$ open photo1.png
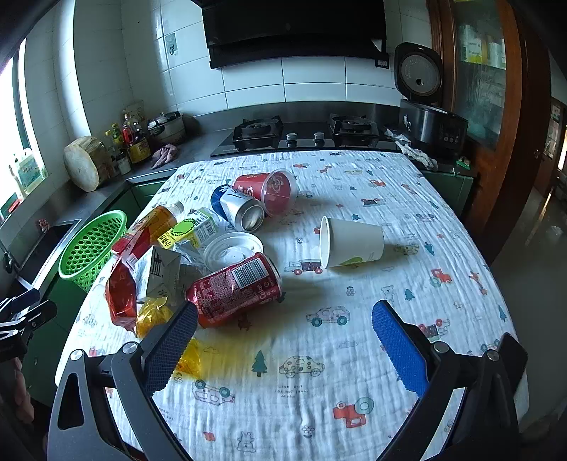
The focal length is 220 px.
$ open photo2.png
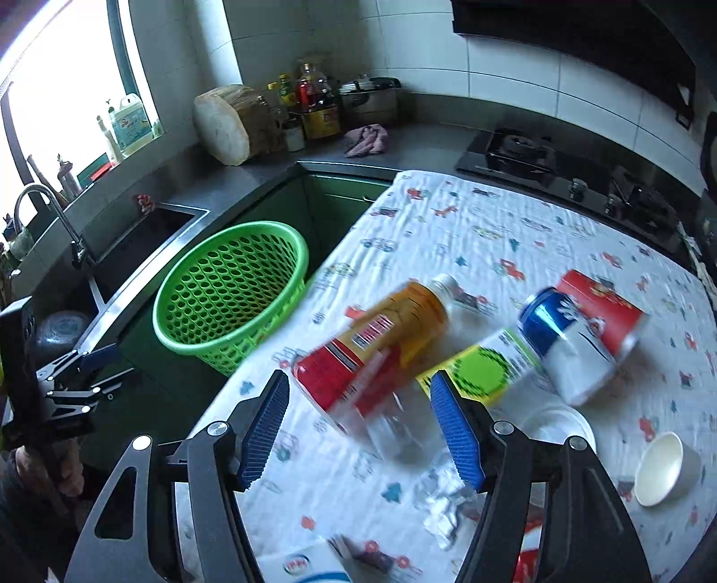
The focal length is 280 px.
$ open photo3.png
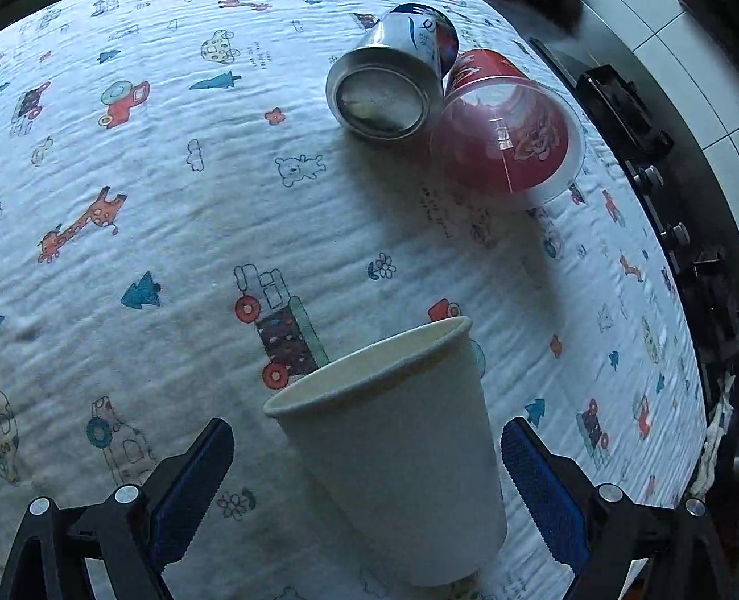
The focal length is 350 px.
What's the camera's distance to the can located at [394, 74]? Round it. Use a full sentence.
In this image, the depth of the can located at [394, 74] is roughly 6 in.
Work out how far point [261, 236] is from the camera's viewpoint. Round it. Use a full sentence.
In this image, the depth of point [261, 236] is roughly 6 in.
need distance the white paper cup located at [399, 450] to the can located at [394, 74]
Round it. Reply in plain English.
Straight-line distance, the white paper cup located at [399, 450] to the can located at [394, 74]: 6 in.
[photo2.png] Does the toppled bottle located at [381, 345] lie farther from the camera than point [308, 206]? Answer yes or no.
no
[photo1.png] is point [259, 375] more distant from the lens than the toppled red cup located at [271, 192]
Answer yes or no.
no
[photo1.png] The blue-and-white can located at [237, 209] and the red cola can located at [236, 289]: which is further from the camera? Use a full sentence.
In terms of distance to the camera, between the blue-and-white can located at [237, 209] and the red cola can located at [236, 289] the larger belongs to the blue-and-white can.
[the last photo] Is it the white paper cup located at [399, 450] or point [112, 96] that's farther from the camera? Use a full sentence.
From the camera's viewpoint, the farther of the white paper cup located at [399, 450] and point [112, 96] is point [112, 96].
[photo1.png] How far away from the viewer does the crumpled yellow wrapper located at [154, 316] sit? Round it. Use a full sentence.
The camera's distance to the crumpled yellow wrapper located at [154, 316] comes out to 7 in.
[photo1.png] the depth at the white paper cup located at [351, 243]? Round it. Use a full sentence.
The white paper cup located at [351, 243] lies at roughly 11 in from the camera.
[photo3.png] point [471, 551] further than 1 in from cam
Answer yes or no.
yes
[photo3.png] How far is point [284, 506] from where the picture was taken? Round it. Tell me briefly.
The distance between the lens and point [284, 506] is 5 in.
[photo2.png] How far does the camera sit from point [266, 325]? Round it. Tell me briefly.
The range from the camera to point [266, 325] is 13 in.
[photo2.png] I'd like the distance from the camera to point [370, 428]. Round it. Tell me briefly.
Point [370, 428] lies at roughly 8 in from the camera.
